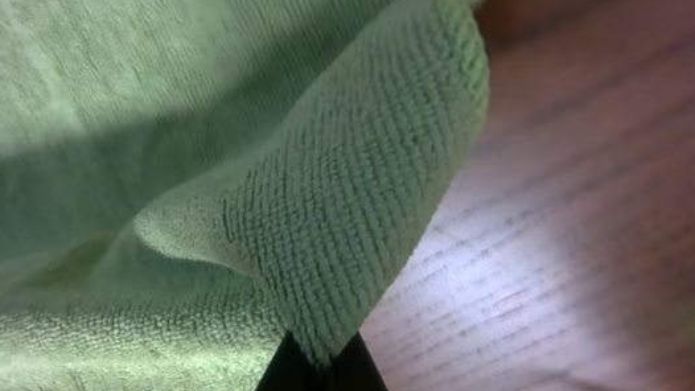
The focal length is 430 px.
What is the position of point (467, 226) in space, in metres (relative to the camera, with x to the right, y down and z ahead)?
(0.042, 0.011, 0.155)

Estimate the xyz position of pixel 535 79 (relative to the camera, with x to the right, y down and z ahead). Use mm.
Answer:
(57, -35, 134)

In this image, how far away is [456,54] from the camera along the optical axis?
95 millimetres

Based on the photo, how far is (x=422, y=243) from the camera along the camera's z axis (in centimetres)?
16.0

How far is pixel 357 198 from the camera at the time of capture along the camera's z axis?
3.39 inches

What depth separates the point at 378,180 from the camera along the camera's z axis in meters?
0.088

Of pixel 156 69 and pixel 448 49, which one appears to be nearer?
pixel 448 49

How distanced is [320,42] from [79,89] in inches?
3.87

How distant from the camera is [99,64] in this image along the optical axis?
0.506 feet

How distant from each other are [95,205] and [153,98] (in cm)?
5.7

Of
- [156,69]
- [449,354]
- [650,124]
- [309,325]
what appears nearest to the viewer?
[309,325]

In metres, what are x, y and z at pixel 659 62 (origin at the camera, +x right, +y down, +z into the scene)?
(0.088, -0.038, 0.126)

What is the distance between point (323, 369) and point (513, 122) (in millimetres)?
104

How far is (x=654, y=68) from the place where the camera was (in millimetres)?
127

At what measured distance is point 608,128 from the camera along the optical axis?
0.134 m

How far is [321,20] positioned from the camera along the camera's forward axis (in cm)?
13.6

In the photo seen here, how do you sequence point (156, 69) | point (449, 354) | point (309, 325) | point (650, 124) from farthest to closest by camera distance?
point (449, 354) → point (156, 69) → point (650, 124) → point (309, 325)

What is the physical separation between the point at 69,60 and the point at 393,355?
0.573 feet

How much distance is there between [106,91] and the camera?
6.23 inches

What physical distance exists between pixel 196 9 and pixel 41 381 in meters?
0.157

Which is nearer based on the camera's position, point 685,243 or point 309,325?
point 309,325

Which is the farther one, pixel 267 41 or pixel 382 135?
pixel 267 41

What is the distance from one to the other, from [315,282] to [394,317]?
99mm
